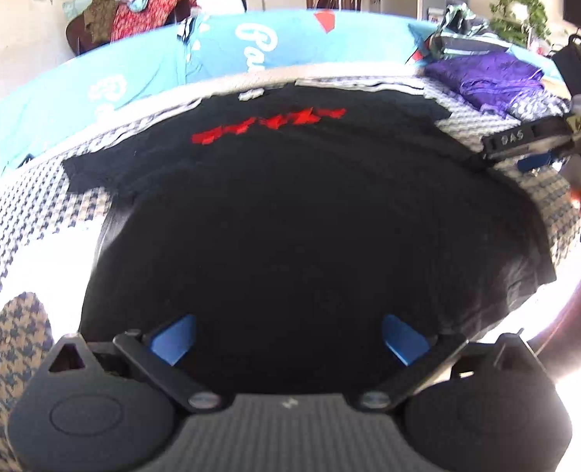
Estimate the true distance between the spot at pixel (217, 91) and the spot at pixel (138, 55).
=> The distance is about 0.188m.
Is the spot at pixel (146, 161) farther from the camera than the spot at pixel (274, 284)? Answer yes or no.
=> yes
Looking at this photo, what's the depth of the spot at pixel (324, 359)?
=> Its depth is about 0.149m.
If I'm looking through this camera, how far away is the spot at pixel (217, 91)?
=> 0.497m, roughly.
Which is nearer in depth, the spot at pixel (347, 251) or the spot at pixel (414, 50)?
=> the spot at pixel (347, 251)
